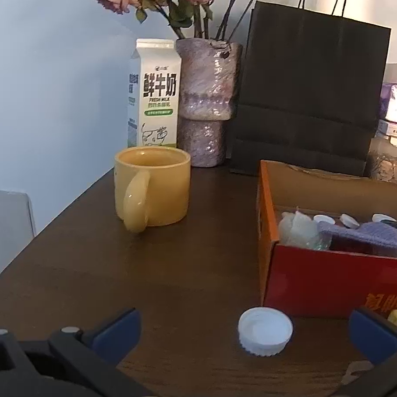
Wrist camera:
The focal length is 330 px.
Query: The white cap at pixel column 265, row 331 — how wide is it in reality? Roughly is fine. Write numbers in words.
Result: Four centimetres
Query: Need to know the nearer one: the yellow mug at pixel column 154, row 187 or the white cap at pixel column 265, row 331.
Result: The white cap
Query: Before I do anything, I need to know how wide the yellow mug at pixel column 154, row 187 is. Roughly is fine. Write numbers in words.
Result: Nine centimetres
